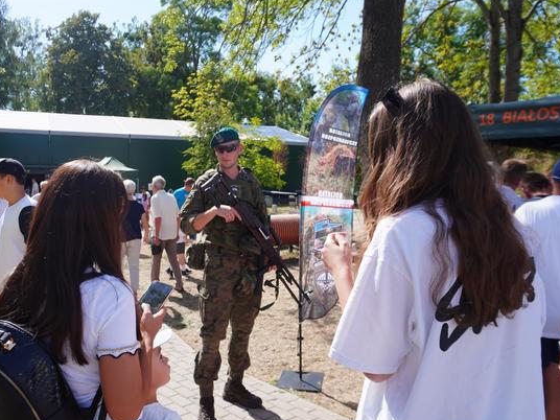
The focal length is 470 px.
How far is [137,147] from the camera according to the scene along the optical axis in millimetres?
25637

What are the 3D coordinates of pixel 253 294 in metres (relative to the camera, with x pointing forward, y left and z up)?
(3.76, 0.21, -0.67)

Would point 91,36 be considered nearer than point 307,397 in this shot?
No

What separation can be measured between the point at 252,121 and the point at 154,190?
6030 millimetres

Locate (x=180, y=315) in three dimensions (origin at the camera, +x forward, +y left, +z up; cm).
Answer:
(662, 142, -149)

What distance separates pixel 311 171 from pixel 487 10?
9545mm

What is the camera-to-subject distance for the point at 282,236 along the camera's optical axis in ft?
33.8

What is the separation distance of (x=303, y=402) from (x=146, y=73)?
42810 millimetres

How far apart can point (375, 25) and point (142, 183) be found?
22.4m

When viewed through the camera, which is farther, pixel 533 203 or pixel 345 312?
pixel 533 203

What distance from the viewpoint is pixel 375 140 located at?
4.85 feet

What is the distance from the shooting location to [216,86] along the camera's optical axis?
11.8m

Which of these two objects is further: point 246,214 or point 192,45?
point 192,45

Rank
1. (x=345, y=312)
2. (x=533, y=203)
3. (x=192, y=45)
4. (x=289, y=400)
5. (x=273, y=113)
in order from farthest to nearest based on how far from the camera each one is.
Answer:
(x=273, y=113), (x=192, y=45), (x=289, y=400), (x=533, y=203), (x=345, y=312)

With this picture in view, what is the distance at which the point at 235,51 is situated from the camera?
8.67 meters

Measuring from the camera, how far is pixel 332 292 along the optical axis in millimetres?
4181

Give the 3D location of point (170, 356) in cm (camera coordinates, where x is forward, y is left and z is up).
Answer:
(501, 118, -158)

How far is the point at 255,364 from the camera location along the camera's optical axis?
193 inches

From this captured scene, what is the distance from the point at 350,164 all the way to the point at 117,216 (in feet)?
9.49

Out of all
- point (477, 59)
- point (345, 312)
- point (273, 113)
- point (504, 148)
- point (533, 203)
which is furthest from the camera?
point (273, 113)

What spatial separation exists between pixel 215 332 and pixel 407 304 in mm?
2523

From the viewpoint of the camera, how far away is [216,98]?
16.0 m

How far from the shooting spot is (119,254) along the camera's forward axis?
1589 mm
